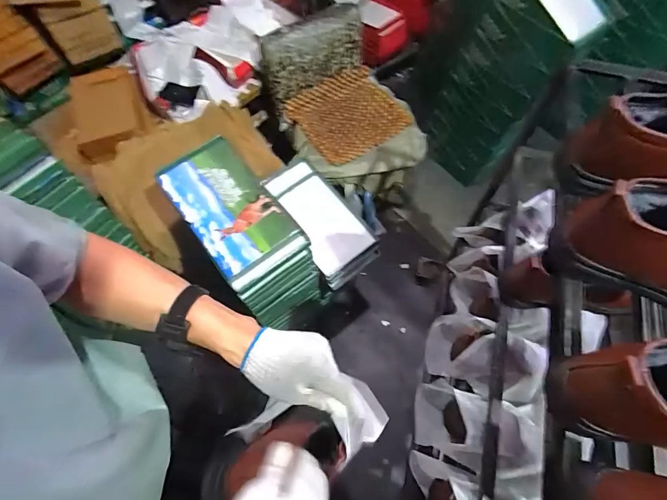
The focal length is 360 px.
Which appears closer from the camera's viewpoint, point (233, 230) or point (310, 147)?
point (233, 230)

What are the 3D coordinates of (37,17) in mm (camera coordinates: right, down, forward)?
(-961, -755, 1171)

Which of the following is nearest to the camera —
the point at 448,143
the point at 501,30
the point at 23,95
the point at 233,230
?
the point at 233,230

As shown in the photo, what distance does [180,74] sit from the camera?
1.420 m

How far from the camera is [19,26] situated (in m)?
1.176

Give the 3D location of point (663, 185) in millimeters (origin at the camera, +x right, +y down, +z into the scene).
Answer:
(376, -73, 410)

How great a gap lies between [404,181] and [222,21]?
1.128m

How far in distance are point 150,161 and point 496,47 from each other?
1271 mm

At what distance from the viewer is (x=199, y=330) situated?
42.3 centimetres

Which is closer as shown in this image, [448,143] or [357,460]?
[357,460]

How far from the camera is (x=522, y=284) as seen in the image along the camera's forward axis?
68.8cm

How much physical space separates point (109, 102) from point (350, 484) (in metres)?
1.753

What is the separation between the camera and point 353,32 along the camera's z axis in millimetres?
1420

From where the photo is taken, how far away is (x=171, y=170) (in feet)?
2.874

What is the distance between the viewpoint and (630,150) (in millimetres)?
471

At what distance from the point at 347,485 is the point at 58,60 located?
1.909 meters

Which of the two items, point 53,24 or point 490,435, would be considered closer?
point 490,435

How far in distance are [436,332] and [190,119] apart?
1.153 meters

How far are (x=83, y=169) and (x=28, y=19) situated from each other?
48.7cm

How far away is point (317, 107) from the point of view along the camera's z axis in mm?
1538

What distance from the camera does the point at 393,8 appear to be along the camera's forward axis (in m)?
1.947

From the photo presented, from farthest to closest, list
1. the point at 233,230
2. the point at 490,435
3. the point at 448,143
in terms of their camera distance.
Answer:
1. the point at 448,143
2. the point at 233,230
3. the point at 490,435

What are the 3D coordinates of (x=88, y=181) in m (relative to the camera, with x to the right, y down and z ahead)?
(-0.865, -0.241, 1.273)
